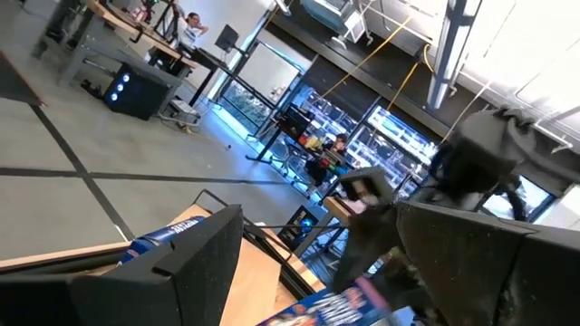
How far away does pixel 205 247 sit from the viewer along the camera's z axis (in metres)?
0.075

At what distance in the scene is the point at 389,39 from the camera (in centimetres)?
395.3

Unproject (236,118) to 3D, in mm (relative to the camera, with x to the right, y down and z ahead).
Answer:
(-813, -669, 4183)

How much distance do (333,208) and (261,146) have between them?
2.234 metres

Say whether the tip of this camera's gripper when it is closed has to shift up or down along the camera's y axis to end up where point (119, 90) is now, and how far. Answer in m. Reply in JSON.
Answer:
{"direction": "up", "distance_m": 0.627}

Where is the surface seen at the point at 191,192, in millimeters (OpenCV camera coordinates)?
(-785, 212, 2266)

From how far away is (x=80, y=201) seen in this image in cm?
147.9

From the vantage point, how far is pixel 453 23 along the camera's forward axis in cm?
183.6

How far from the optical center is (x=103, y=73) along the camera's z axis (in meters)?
2.457

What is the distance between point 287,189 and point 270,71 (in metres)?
1.686

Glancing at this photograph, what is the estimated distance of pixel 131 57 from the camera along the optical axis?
248.6cm

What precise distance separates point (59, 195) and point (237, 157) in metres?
2.297

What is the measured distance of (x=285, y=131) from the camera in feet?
13.129

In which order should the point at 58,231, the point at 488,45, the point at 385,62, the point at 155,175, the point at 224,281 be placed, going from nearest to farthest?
the point at 224,281, the point at 58,231, the point at 155,175, the point at 488,45, the point at 385,62

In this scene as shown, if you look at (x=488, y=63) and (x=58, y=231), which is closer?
(x=58, y=231)

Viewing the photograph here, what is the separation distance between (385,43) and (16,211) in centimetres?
414.4

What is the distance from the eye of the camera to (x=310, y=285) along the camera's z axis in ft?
2.864

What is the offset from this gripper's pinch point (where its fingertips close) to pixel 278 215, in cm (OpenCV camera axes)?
(-15.8, 50.0, 289.0)

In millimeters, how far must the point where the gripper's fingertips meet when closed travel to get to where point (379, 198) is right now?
193

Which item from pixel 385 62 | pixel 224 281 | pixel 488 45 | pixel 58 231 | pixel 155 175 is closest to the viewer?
pixel 224 281

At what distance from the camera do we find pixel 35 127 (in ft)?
5.659

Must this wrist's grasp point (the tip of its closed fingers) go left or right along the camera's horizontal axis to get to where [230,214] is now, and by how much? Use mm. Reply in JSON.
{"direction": "left", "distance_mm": 30}

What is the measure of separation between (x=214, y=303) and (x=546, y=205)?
4.525 metres

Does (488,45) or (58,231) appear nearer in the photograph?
(58,231)

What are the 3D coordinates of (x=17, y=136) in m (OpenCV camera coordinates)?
(-1.491, -0.156, 1.572)

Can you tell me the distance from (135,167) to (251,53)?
276.9 cm
